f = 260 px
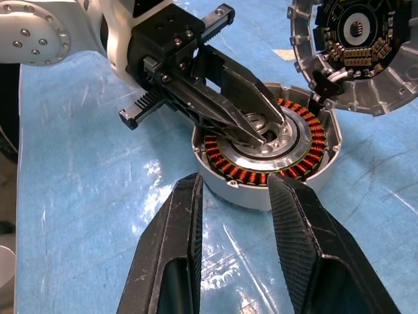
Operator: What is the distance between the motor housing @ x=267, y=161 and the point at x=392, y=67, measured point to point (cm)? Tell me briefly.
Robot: Around 7.6 centimetres, point to point.
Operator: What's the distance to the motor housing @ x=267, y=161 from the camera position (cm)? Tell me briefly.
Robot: Around 15.4 centimetres.
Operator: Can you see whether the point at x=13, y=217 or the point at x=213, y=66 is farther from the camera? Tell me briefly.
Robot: The point at x=13, y=217 is further.
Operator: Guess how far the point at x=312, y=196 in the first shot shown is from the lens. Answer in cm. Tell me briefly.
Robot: Looks like 7.6 centimetres.
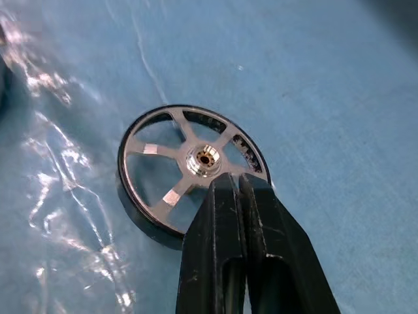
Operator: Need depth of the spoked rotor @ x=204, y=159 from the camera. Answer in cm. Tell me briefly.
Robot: Around 13.1 centimetres.
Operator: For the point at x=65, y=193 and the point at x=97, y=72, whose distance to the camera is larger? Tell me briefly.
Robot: The point at x=97, y=72, by depth.
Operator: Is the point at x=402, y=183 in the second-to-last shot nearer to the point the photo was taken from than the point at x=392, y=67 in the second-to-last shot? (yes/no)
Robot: No.
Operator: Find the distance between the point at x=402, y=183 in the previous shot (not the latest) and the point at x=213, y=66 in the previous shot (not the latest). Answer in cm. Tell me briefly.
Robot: About 14.6 centimetres, straight-line.
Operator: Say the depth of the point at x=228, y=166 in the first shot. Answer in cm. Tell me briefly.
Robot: Estimated at 15.6 centimetres.
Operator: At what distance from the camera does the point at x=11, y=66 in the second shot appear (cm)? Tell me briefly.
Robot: Depth: 16.1 centimetres.
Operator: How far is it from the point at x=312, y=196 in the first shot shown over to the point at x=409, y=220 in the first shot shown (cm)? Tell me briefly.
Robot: My estimate is 12.0 centimetres.
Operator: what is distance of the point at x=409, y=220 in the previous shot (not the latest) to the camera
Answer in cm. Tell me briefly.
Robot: Roughly 15.1 centimetres from the viewpoint.
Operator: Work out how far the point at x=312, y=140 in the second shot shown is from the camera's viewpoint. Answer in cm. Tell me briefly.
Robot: 19.6 centimetres or so.
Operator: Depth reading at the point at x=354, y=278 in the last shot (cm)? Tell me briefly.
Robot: It's roughly 16.2 centimetres from the lens.
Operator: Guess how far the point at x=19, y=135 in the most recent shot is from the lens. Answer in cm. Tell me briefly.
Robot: That's 14.7 centimetres.
